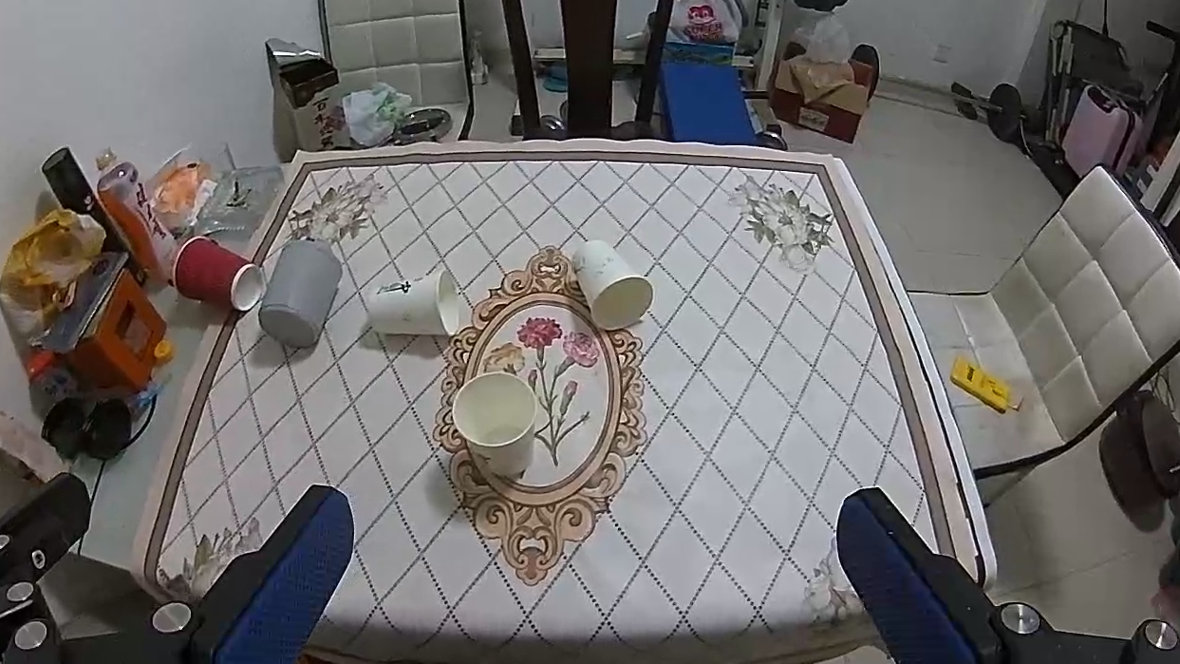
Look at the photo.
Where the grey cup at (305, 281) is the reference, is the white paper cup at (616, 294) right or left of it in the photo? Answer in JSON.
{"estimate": "right"}
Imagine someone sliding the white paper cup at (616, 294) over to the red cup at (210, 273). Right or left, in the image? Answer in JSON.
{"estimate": "left"}
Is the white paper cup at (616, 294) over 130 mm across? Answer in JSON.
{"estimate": false}
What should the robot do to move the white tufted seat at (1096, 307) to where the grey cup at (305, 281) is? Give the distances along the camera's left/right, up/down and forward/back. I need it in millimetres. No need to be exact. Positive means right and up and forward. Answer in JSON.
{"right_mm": -1281, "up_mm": 17, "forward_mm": -188}
